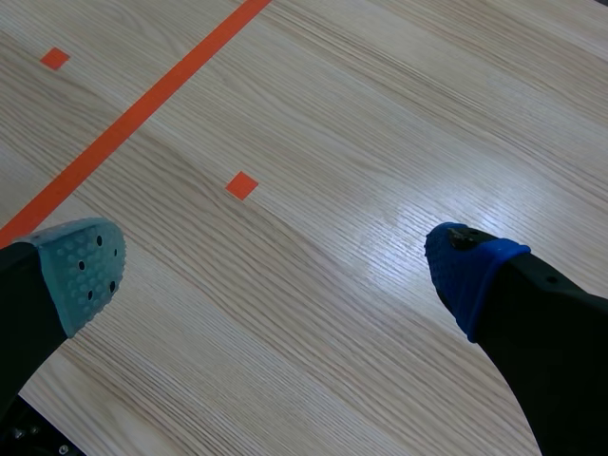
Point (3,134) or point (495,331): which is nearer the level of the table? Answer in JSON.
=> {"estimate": "point (3,134)"}
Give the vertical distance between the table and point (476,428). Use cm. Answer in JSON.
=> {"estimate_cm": 0.0}
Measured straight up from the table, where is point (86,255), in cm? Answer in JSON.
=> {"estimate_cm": 18.7}
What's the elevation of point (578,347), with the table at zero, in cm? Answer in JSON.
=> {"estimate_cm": 21.3}
